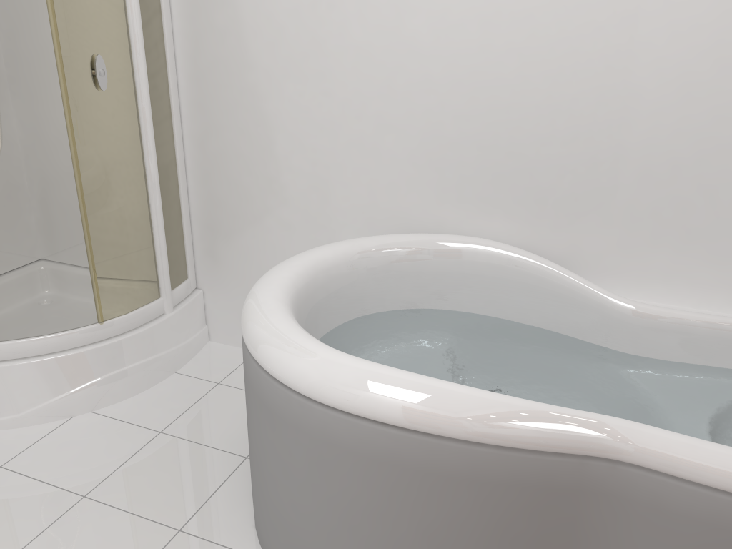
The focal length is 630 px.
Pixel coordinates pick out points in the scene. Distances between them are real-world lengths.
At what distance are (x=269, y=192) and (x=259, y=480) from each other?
114 cm

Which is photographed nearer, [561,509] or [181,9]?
[561,509]

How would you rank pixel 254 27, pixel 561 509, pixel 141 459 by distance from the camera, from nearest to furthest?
pixel 561 509, pixel 141 459, pixel 254 27

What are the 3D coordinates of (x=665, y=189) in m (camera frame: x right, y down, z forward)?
(0.86, -0.24, 1.82)

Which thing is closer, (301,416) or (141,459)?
(301,416)

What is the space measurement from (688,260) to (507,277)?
525 mm

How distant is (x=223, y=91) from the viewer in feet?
7.44

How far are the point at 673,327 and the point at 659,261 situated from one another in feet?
0.91

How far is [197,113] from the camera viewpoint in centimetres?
234

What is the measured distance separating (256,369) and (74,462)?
3.08 ft

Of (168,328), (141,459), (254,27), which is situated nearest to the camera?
(141,459)

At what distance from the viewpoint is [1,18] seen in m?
2.52

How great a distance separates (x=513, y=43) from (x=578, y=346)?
893 millimetres

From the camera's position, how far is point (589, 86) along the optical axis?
1808mm

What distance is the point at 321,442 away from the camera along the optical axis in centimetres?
128

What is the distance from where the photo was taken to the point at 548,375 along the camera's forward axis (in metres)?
1.63

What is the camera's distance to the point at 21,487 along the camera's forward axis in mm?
1855

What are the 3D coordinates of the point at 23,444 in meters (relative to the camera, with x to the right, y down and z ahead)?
(-1.10, 0.55, 2.04)

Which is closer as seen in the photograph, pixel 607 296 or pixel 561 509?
pixel 561 509

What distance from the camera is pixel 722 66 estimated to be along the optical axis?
1671 mm

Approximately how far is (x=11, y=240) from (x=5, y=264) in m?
0.11

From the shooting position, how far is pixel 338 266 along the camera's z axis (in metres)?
1.86

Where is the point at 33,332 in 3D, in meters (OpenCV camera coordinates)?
(-1.33, 0.23, 2.53)
